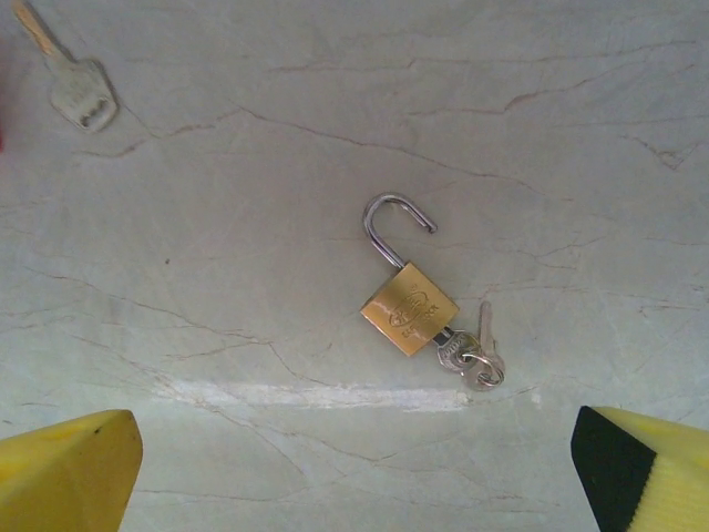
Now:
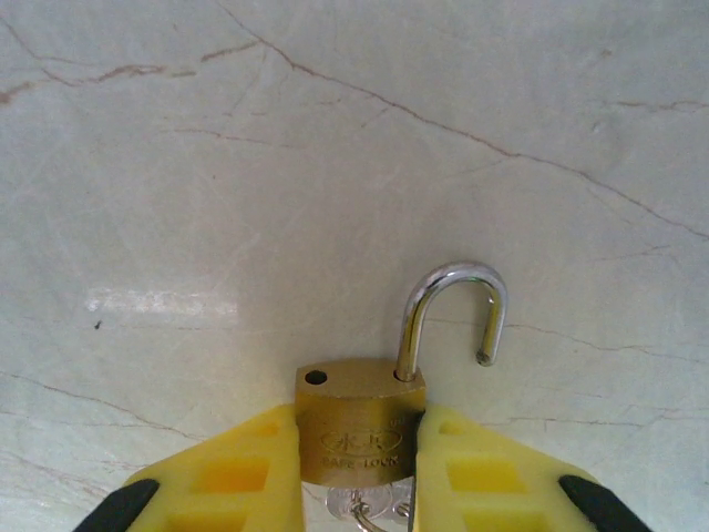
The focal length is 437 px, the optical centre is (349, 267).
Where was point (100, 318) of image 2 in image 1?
[168, 257]
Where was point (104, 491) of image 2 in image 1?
[167, 377]
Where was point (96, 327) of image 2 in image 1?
[166, 263]
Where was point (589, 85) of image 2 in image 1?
[392, 107]
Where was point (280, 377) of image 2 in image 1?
[264, 284]
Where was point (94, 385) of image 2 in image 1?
[164, 300]
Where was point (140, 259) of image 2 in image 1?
[189, 220]
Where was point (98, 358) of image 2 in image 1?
[166, 282]
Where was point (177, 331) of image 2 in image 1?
[208, 261]
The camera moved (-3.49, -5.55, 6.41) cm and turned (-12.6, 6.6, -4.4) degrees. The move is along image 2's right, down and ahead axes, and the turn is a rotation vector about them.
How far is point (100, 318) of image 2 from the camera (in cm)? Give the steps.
Same point in image 1: (168, 257)
Lens distortion: small
With the camera's turn undone = (168, 257) rotated by (12.6, -6.6, 4.4) degrees = (103, 138)
Parallax in y = 138 - 318 = -180 px
Pixels from centre = 138 - 267 = -129 px
Depth = (focal length · move down - pixels from centre · move ahead) / parallax = (437 · (-5.55) - (-129) · 6.41) / (-180) = (-2425.35 - (-826.89)) / (-180) = -1598.46 / (-180) = 8.9 cm
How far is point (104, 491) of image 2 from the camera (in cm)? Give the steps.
Same point in image 1: (167, 377)
Lens distortion: small
With the camera's turn undone = (167, 377) rotated by (12.6, -6.6, 4.4) degrees = (106, 266)
Parallax in y = 266 - 491 = -225 px
Pixels from centre = 266 - 267 = -1 px
Depth = (focal length · move down - pixels from centre · move ahead) / parallax = (437 · (-5.55) - (-1) · 6.41) / (-225) = (-2425.35 - (-6.41)) / (-225) = -2418.94 / (-225) = 10.8 cm
